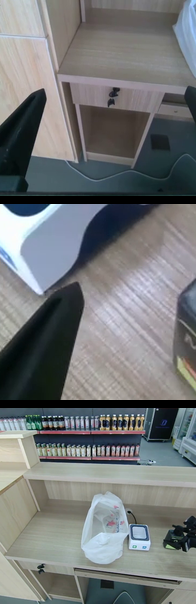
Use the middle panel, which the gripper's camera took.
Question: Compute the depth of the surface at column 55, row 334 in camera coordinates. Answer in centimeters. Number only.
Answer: 10.2

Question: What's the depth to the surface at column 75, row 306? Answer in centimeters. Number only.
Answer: 11.7

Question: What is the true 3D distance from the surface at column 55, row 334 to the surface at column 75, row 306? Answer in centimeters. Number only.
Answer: 1.7

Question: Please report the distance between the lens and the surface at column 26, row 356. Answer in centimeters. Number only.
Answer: 9.6

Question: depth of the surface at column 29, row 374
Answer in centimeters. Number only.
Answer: 8.8

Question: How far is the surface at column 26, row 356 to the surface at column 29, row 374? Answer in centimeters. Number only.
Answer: 0.9

